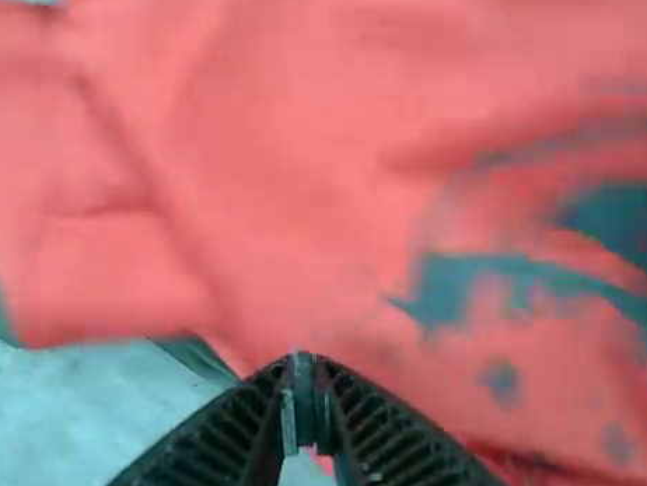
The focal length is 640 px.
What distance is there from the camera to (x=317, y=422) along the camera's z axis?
0.388 feet

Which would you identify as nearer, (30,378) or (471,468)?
(471,468)

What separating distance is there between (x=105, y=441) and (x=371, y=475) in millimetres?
117

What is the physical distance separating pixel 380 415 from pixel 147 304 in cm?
8.6

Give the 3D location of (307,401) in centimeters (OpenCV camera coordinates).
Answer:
(-0.3, 3.0, 11.9)

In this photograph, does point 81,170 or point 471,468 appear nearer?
point 471,468

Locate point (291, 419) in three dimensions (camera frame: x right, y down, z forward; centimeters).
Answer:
(-0.6, 3.2, 11.6)

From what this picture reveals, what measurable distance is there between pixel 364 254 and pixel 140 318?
61 millimetres

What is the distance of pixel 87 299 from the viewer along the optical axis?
6.61 inches

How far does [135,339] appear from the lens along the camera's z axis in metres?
0.180

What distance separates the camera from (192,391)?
18.1 centimetres

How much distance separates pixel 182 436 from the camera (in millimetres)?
99

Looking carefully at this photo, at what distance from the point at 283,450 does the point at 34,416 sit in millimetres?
99

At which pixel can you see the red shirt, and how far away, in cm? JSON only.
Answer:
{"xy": [397, 150], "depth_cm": 16.7}

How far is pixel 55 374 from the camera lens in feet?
0.593

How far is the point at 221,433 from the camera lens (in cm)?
10.2

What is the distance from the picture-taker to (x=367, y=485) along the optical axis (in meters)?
0.089
